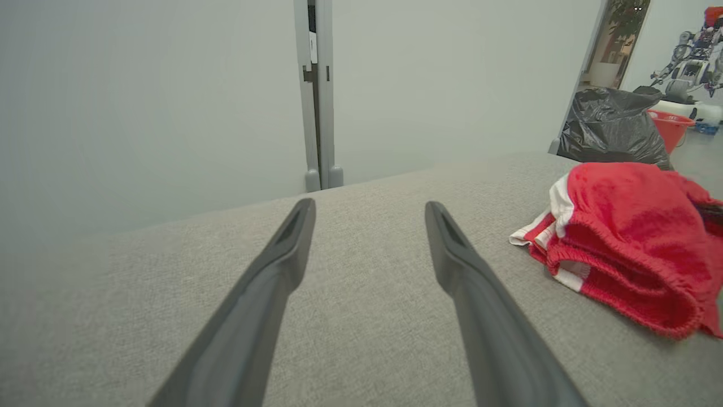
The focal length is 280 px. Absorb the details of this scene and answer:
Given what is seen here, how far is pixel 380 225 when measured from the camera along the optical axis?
1.006ft

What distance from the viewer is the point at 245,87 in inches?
23.65

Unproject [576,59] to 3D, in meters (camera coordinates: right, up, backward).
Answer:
(0.812, 0.512, -1.012)

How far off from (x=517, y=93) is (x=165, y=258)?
1.10 meters

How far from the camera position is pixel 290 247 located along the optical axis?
8.0 centimetres

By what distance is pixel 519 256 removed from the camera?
266 mm

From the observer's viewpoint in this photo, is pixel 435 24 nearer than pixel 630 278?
No

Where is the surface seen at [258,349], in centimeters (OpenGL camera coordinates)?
(-2.3, -3.4, -6.0)

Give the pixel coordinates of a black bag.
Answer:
(613, 126)

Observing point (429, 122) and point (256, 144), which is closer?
point (256, 144)

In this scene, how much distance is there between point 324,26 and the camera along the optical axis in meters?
0.62

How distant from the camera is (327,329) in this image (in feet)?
0.63

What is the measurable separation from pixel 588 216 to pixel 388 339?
19.1cm

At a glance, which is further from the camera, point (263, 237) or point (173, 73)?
point (173, 73)

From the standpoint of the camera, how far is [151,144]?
1.853 ft

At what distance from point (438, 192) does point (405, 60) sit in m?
0.50

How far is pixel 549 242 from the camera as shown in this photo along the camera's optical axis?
0.795 feet

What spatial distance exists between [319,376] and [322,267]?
0.09m
